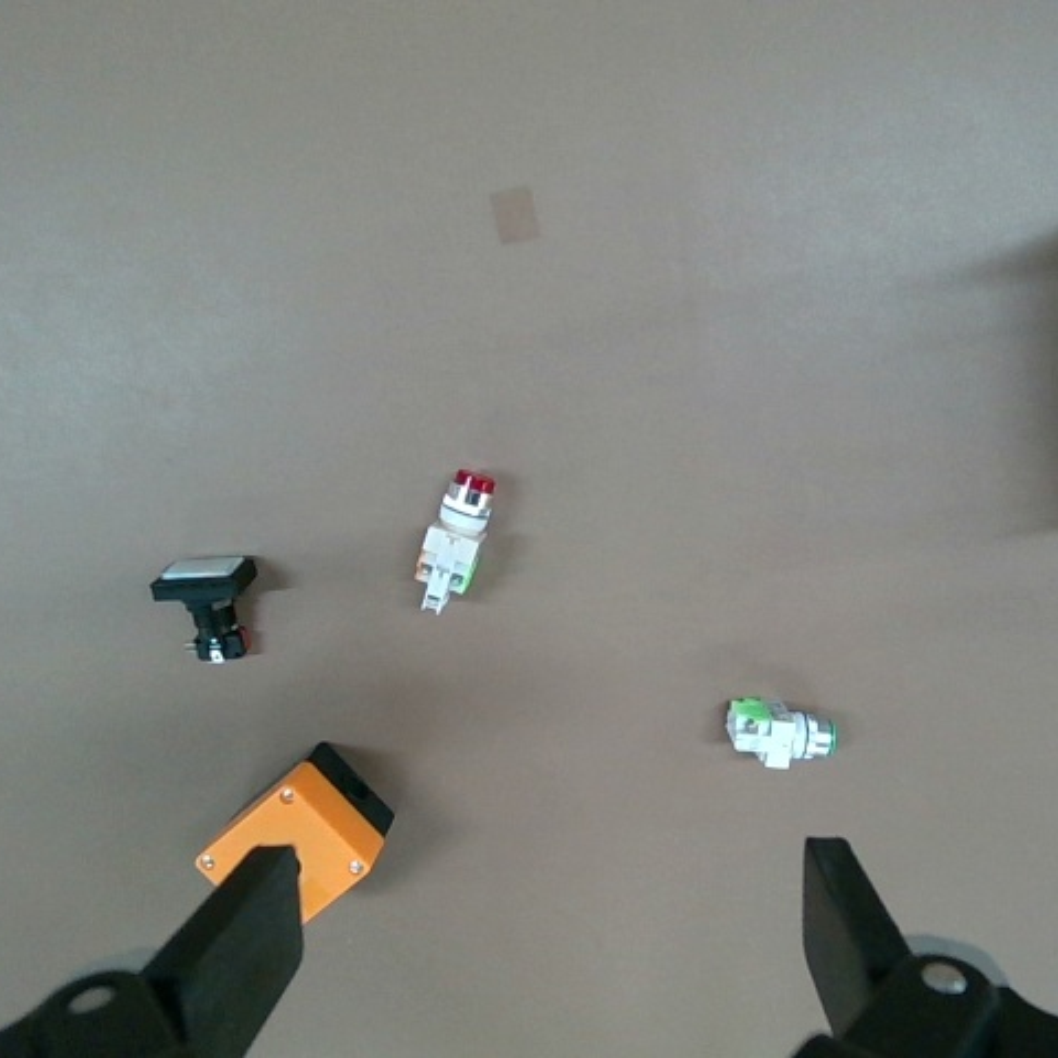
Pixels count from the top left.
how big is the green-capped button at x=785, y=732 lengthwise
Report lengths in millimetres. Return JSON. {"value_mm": 70}
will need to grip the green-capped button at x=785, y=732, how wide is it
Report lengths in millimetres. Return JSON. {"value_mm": 37}
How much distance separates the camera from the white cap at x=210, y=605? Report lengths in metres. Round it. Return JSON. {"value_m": 0.50}
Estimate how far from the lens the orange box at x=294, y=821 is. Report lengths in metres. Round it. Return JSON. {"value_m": 0.48}
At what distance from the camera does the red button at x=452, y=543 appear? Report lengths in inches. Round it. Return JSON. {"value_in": 19}
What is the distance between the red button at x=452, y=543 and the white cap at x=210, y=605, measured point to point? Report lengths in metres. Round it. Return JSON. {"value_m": 0.15}
